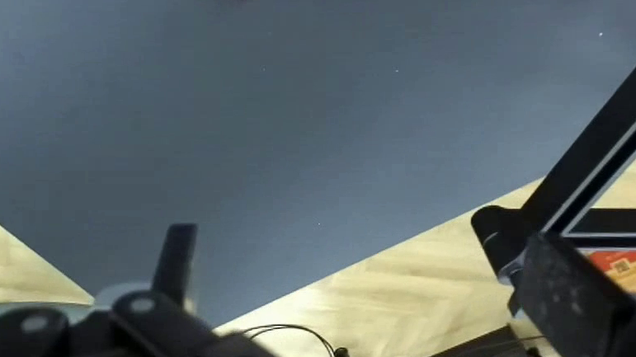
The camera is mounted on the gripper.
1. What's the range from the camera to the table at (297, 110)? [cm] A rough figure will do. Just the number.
54
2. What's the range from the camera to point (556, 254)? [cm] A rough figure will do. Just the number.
15
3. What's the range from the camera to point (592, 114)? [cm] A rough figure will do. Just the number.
59
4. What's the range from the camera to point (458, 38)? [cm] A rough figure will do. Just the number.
52
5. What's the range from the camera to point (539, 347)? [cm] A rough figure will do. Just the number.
212
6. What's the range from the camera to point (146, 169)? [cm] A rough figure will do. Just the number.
56
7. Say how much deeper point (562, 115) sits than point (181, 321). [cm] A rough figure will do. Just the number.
48
